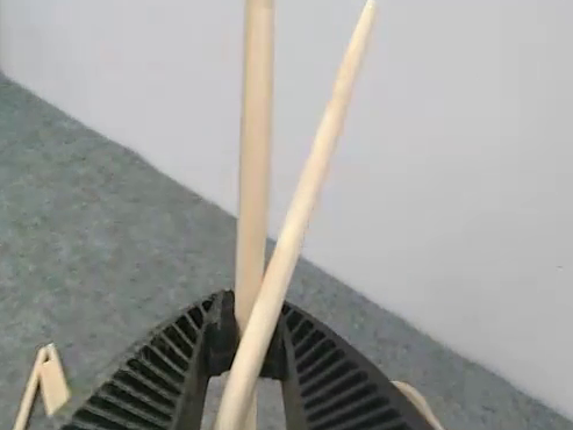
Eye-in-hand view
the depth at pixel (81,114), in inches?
22.5
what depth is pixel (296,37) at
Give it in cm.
42.3
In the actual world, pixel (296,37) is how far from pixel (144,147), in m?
0.218
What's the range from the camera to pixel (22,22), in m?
0.536
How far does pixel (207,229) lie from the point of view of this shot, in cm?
49.1
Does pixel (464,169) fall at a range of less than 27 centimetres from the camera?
No
